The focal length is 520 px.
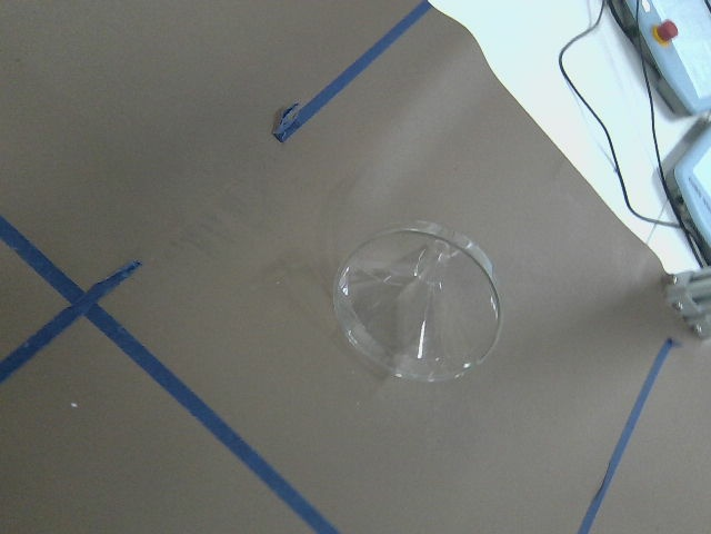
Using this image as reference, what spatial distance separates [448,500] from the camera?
0.379 metres

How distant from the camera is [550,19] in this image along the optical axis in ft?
2.336

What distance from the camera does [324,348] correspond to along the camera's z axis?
1.204ft

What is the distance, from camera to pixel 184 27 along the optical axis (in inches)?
14.93

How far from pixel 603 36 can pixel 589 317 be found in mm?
495

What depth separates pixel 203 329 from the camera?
0.336m

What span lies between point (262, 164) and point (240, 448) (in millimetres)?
198

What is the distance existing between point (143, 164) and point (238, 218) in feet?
0.232

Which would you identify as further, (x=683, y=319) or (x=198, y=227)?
(x=683, y=319)

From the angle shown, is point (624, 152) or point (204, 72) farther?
point (624, 152)

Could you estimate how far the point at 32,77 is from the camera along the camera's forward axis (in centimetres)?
32.9

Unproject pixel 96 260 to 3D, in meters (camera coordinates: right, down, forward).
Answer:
(-0.161, -0.005, 0.320)

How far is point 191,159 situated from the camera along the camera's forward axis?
0.359m

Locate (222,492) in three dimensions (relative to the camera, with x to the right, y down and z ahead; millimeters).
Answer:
(-82, 138, 319)

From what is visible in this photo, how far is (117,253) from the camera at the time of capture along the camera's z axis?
1.069 ft

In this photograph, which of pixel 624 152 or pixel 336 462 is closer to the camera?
pixel 336 462

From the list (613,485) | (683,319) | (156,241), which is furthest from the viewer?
(683,319)

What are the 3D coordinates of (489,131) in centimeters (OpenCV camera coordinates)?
(12.4, -12.7, 47.7)

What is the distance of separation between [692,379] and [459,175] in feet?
1.052

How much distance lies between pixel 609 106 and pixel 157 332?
0.678 m

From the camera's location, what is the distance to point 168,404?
1.043 feet

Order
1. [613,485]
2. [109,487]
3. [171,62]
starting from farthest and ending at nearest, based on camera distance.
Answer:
[613,485] → [171,62] → [109,487]

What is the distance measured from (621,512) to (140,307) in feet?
1.397
